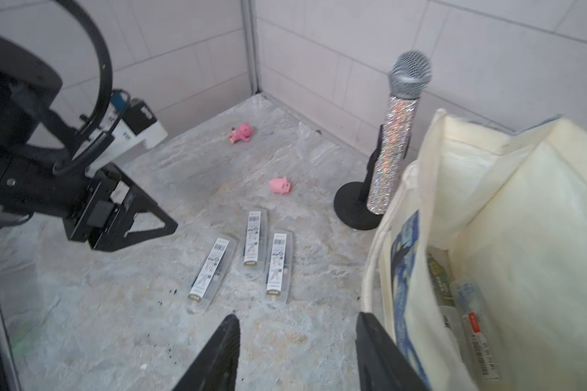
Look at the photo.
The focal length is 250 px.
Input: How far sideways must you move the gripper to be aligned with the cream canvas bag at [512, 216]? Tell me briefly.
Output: Just about 0.277 metres to the right.
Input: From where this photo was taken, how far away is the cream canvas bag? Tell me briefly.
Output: About 0.325 metres.
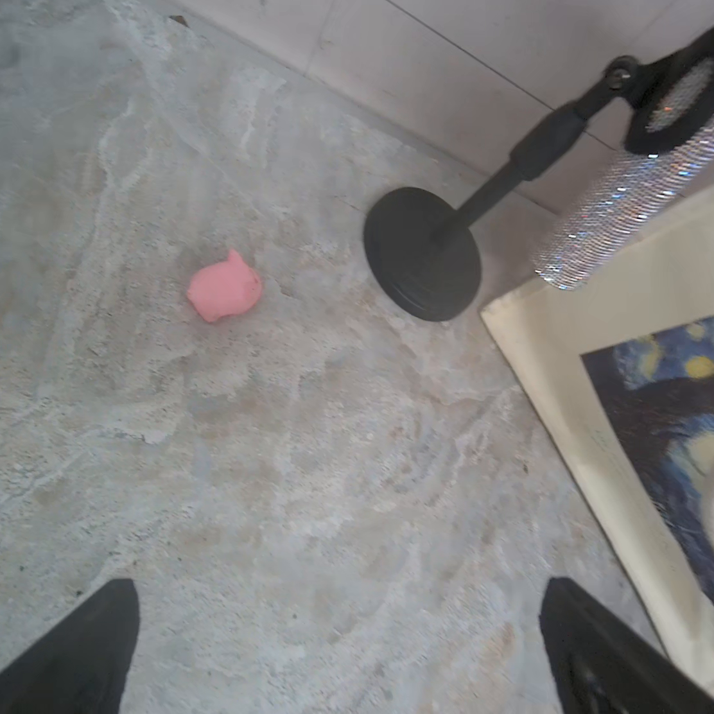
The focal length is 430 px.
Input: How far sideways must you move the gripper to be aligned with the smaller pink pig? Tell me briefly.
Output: Just about 0.070 metres to the left.
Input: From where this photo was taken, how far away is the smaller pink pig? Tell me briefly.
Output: About 0.255 metres.
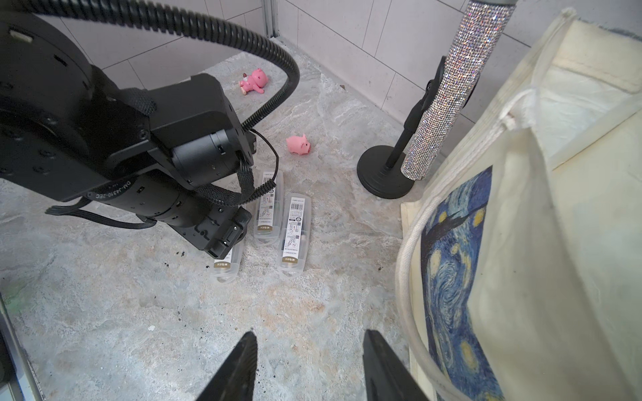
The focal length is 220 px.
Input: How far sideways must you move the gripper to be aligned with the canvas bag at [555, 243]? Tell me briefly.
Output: Just about 0.115 metres to the right.
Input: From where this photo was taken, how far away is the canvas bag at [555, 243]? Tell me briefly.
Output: About 0.106 metres.
